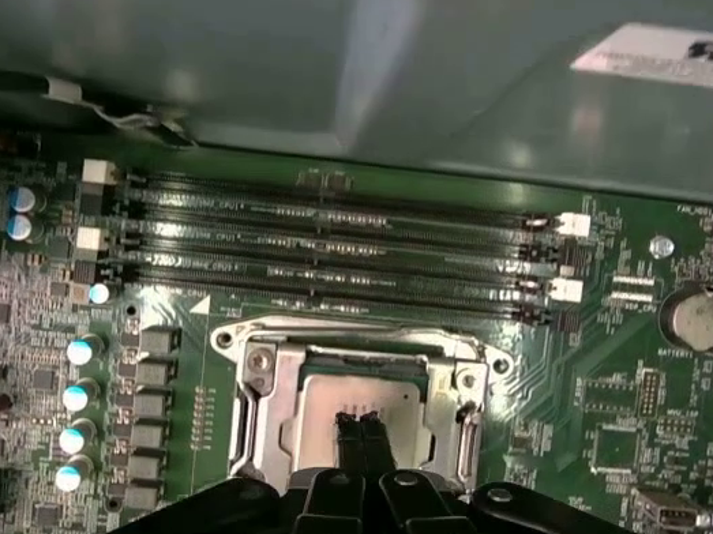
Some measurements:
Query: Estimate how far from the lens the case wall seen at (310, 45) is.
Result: About 9.4 cm.
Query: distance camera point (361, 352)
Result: About 18.0 cm.
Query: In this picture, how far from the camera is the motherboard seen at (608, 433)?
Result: About 19.6 cm.
